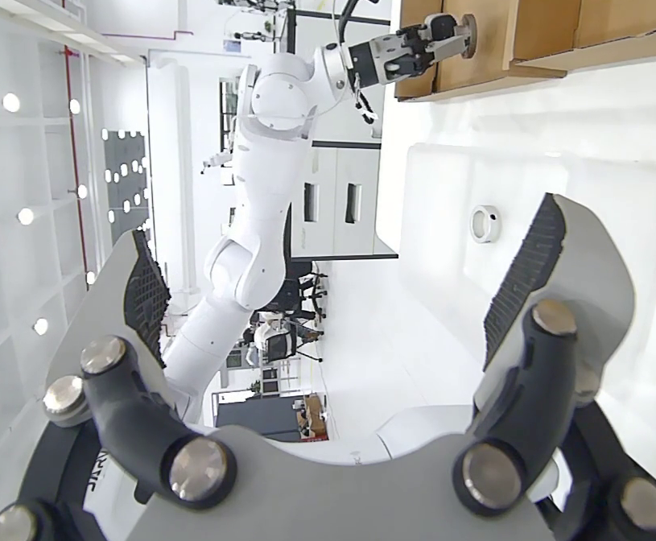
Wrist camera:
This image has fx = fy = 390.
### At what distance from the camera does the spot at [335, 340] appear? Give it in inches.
about 181.4 in

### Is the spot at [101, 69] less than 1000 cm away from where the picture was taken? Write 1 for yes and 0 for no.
1

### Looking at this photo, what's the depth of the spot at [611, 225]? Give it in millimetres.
about 315 mm

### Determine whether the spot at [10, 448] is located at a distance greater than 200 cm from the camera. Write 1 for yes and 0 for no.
1

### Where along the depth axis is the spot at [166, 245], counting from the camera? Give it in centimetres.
about 622.0 cm

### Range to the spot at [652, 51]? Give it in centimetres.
about 23.3 cm

